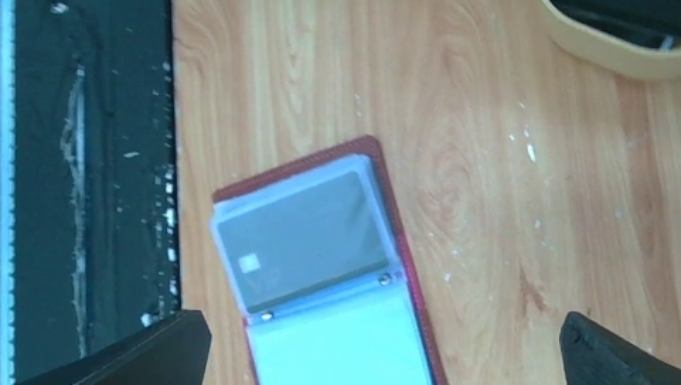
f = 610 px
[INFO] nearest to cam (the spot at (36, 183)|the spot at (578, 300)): The spot at (578, 300)
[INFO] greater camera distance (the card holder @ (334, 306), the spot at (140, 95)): The spot at (140, 95)
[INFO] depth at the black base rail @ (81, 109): 418 mm
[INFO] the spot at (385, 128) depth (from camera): 348 mm
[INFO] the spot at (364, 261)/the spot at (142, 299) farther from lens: The spot at (142, 299)
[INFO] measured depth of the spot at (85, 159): 412 mm
